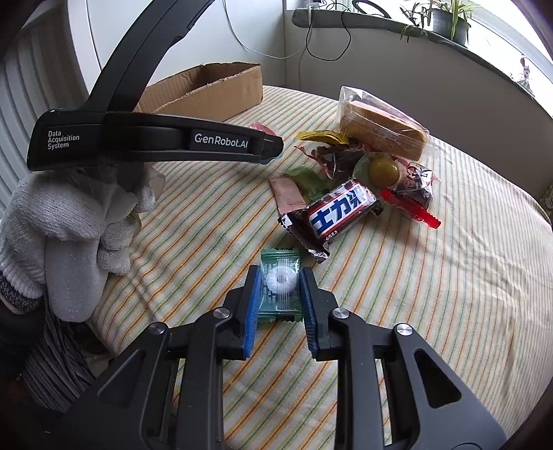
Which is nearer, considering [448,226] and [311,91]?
[448,226]

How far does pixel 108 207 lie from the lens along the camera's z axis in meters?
0.089

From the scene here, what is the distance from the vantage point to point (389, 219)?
0.518 feet

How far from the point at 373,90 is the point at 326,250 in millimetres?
655

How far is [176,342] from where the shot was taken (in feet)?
0.203

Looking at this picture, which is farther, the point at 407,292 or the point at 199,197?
the point at 199,197

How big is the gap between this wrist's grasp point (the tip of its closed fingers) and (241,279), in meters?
0.025

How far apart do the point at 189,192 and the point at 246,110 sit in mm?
177

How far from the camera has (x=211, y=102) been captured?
0.737 feet

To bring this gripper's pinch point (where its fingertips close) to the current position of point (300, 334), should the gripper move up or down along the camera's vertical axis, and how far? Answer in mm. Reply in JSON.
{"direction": "down", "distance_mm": 30}

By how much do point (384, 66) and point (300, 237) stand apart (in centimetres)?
65.3

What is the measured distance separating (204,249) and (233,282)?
0.112ft

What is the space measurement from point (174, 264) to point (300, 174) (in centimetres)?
12.9

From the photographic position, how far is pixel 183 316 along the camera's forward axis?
11.6 cm

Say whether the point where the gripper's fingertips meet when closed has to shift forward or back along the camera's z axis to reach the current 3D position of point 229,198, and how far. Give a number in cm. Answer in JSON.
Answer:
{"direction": "forward", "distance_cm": 4.5}

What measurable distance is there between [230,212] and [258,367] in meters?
0.114

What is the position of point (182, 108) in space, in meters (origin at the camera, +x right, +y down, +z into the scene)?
(-0.106, -0.122, 0.198)

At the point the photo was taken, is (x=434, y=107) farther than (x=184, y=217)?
Yes

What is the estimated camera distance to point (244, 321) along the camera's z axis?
0.236 ft

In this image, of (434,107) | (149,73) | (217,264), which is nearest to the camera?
(149,73)

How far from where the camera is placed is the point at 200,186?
7.28 inches

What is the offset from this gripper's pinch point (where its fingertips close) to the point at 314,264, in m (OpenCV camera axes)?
(0.023, -0.007, 0.008)

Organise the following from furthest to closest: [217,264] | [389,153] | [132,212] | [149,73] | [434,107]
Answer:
[434,107], [389,153], [217,264], [132,212], [149,73]

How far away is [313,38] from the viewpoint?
0.514 meters

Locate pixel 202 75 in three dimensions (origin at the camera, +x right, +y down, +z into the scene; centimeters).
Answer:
(-14.7, -28.1, 33.1)

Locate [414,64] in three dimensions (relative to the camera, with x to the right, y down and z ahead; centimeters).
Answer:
(39.8, -45.0, 39.9)

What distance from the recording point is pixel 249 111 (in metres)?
0.281
